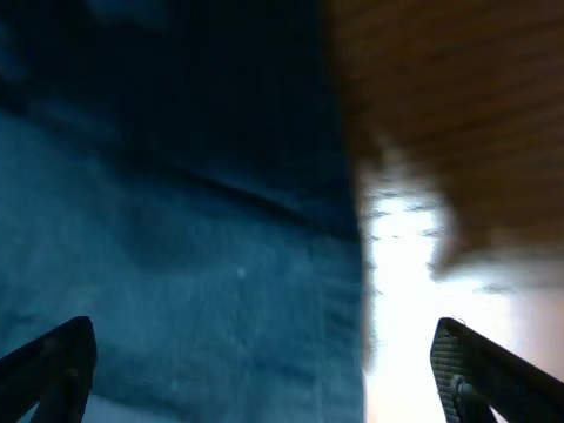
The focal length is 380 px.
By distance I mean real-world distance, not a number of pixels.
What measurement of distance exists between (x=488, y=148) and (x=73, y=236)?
138 millimetres

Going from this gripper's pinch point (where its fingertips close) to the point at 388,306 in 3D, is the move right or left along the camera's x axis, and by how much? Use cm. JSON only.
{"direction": "right", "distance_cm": 3.7}

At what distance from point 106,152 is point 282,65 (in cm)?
6.4

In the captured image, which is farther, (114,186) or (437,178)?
(114,186)

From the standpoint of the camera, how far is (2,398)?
6.6 centimetres

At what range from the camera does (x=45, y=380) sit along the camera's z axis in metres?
0.078

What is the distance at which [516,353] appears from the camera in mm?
110

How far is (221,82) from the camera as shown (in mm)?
99

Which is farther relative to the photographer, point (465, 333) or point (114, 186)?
point (114, 186)

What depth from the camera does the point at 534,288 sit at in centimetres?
10.0

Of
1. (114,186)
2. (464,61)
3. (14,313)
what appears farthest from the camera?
(14,313)

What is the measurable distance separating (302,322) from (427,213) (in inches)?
2.16

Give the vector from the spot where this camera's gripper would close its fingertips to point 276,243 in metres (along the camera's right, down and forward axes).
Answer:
(0.004, -0.025, 0.022)

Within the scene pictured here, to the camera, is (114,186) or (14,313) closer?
(114,186)

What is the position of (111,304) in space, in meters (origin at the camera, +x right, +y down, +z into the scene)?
(-0.069, 0.037, 0.149)

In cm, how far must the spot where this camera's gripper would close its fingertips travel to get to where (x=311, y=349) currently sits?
4.1

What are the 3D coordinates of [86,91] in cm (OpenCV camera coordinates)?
(-5.9, -3.6, 11.0)

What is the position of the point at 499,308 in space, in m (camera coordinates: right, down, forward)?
(0.058, 0.026, 0.105)

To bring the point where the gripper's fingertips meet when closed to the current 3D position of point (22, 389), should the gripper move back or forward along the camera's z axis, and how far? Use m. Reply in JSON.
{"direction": "back", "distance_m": 0.024}

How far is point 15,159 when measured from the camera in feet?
0.428

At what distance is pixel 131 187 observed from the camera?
123 mm

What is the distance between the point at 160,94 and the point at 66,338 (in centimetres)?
6.8

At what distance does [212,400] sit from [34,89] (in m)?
0.132

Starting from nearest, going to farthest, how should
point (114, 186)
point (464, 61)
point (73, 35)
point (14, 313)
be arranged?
point (464, 61)
point (73, 35)
point (114, 186)
point (14, 313)

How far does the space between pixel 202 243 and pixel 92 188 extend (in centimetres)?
4.4

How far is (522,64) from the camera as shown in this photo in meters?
0.080

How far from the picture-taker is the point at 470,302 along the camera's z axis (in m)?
0.107
